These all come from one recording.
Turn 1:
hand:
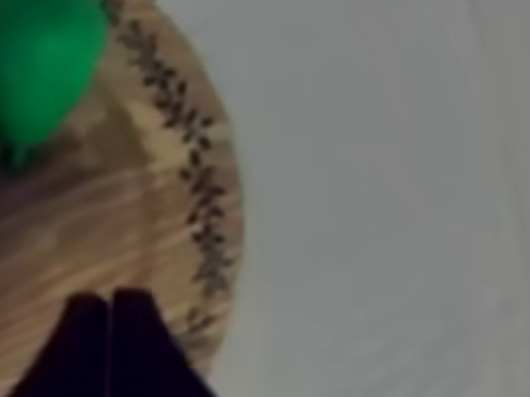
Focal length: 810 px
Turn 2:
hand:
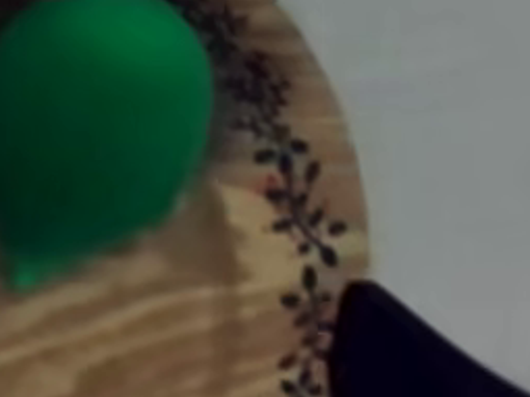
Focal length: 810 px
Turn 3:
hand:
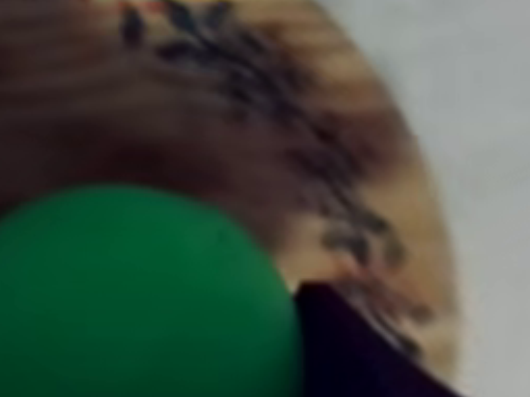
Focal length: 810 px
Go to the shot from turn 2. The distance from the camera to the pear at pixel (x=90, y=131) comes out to 174 millimeters.
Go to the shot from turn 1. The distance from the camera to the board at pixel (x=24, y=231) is 382 millimeters.
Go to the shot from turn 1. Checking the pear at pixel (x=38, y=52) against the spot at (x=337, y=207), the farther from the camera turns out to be the spot at (x=337, y=207).
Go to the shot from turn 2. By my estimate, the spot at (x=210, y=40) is 233 millimeters from the camera.
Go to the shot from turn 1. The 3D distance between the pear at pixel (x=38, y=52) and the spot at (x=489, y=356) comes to 379 millimeters.
